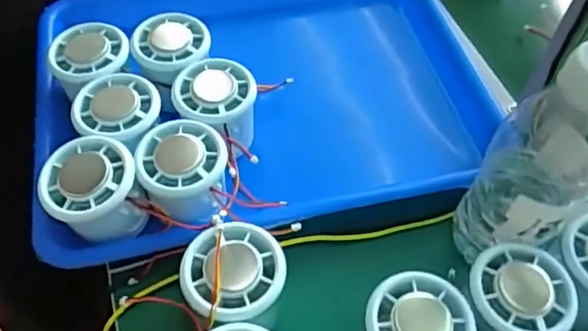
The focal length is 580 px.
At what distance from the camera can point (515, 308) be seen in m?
0.319

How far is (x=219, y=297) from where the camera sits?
0.318m

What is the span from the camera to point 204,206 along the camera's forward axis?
376mm

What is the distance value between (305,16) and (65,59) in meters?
0.225

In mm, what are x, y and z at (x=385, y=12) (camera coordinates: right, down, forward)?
(87, -145, 543)

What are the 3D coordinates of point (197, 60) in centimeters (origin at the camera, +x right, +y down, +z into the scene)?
(-6.8, -7.4, 41.0)

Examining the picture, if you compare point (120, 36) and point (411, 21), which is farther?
point (411, 21)

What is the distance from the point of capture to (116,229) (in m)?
0.372

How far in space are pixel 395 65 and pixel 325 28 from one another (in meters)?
0.076

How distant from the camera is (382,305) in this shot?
1.061 ft

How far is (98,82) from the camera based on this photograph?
1.309 feet

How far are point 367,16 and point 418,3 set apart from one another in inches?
1.90

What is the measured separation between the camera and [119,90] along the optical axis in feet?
1.296

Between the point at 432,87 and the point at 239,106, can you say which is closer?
the point at 239,106

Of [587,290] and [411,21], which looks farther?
[411,21]

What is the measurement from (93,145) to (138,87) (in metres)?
0.056

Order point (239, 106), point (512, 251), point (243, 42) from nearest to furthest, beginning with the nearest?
point (512, 251)
point (239, 106)
point (243, 42)

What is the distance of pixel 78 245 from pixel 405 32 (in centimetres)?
34.7

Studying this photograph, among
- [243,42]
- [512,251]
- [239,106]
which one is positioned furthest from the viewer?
[243,42]

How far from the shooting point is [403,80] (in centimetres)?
56.0

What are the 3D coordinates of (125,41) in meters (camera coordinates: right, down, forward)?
(-0.123, -0.091, 0.422)

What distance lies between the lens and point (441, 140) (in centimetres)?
56.0

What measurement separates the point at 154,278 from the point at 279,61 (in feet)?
0.852
